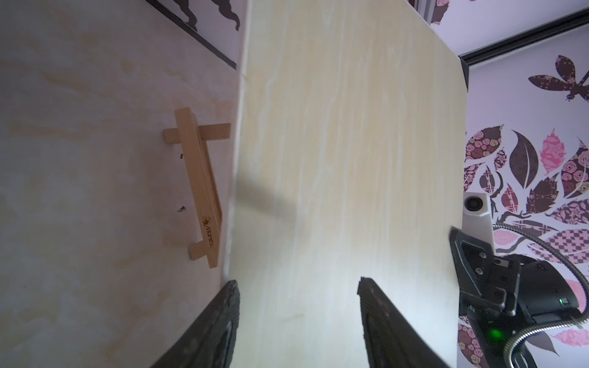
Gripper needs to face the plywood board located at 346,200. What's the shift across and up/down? right: 3.5 cm, then up: 0.9 cm
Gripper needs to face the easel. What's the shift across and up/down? left: 13.2 cm, then up: 1.6 cm
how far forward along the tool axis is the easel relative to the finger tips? 19.1 cm
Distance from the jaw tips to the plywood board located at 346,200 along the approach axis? 6.0 cm
